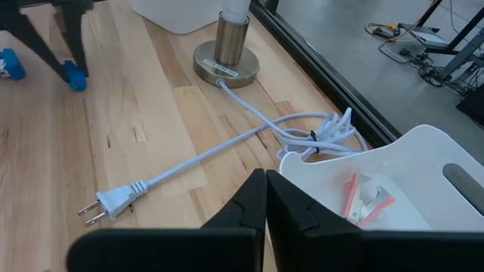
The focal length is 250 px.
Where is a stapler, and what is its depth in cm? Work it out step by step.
Position in the image: (73, 75)
Endpoints: (70, 61), (81, 90)
Size in the image = sqrt((81 - 70)^2 + (90 - 61)^2) = 31 px
True size: about 3.6 cm
Distance = focal length * true size / size in the image = 250 * 3.6 / 31 = 29.0 cm
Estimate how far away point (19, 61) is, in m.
0.278
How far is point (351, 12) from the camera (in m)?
3.153
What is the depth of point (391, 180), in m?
0.288
